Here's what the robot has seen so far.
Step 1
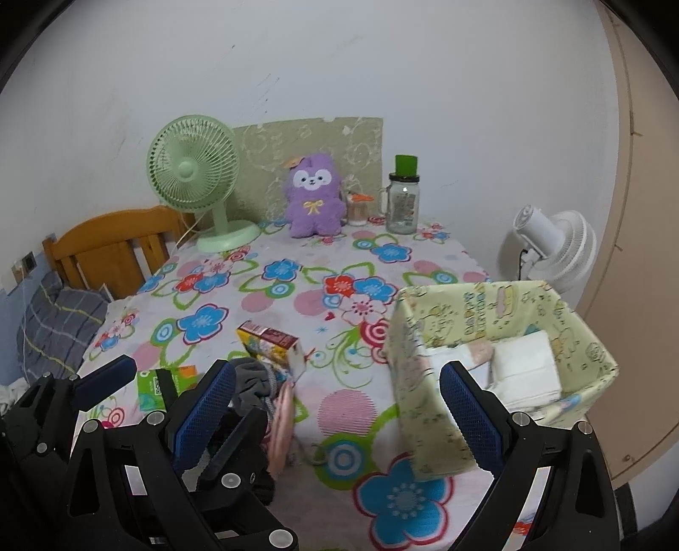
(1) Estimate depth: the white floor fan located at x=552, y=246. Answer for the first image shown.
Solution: 0.553 metres.
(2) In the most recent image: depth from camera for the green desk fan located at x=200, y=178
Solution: 0.431 metres.
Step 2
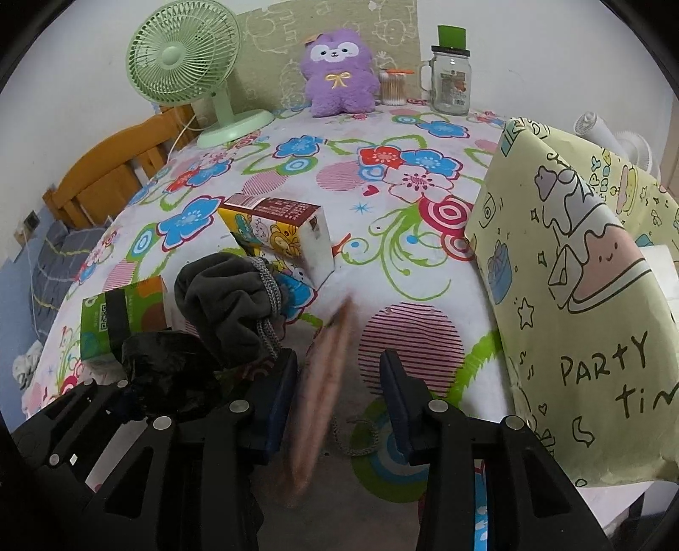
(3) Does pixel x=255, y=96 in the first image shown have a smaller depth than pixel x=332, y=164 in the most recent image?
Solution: No.
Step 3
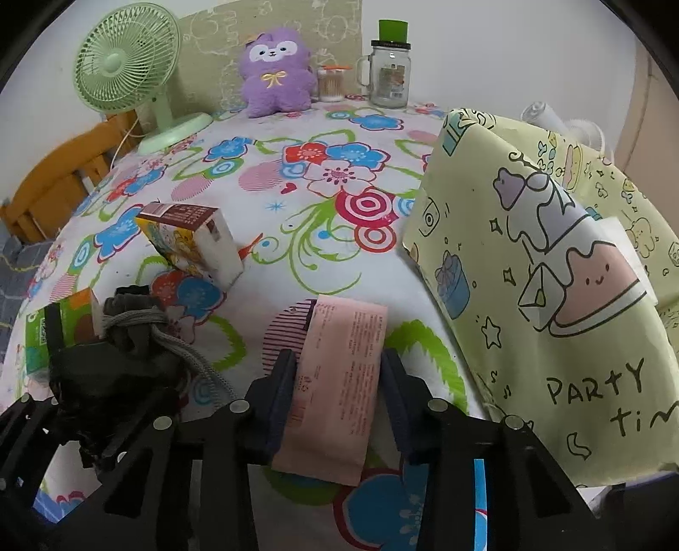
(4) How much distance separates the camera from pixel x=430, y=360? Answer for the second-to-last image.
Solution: 0.127 metres.
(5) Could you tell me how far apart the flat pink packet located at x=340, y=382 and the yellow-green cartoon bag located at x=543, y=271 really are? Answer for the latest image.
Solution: 0.094 metres.
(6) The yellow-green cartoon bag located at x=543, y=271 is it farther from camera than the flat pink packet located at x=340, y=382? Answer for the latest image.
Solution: No.
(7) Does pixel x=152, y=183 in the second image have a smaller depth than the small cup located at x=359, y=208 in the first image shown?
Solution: Yes.
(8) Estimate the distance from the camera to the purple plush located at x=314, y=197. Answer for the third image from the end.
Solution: 0.565 metres.
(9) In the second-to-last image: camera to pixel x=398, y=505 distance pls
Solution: 0.085 metres.
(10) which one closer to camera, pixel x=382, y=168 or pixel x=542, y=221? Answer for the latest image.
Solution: Pixel x=542, y=221.
